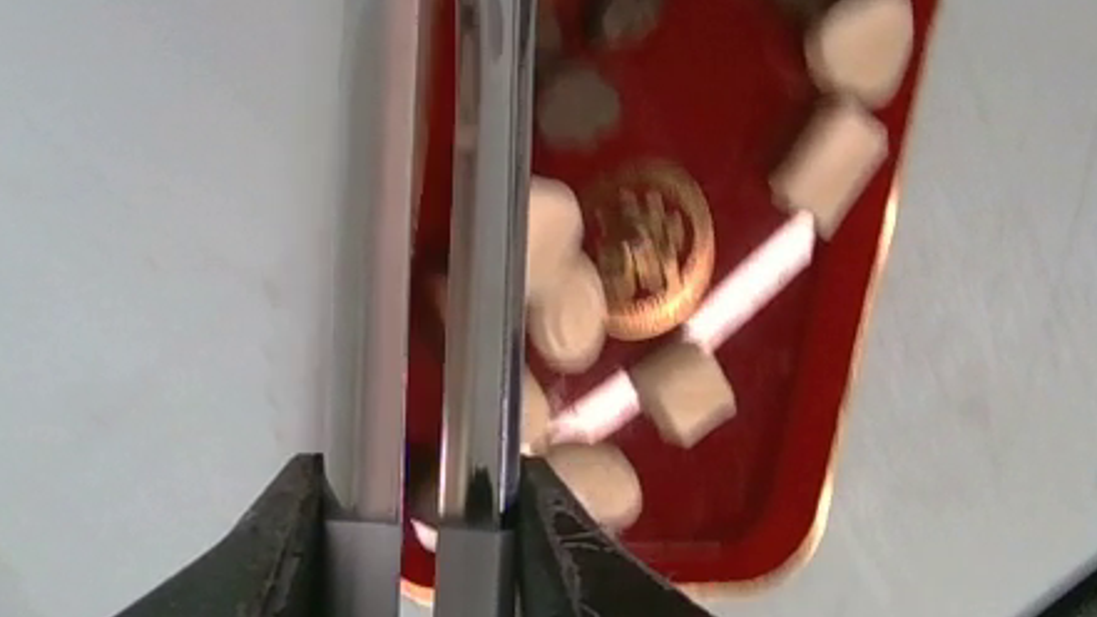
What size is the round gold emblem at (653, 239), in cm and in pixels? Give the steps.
Physical size ≈ 5.8 cm
Opposite edges: (639, 165), (670, 329)
Size in pixels = √((670 - 639)² + (329 - 165)²) = 167 px
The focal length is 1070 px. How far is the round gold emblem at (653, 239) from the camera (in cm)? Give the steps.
Depth = focal length · physical size / size in pixels = 1070 · 5.8 / 167 = 37.2 cm
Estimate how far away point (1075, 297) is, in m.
0.416
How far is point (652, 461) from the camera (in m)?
0.383
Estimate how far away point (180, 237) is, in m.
0.320
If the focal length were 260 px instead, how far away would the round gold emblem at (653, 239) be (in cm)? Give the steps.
Depth = focal length · physical size / size in pixels = 260 · 5.8 / 167 = 9.0 cm
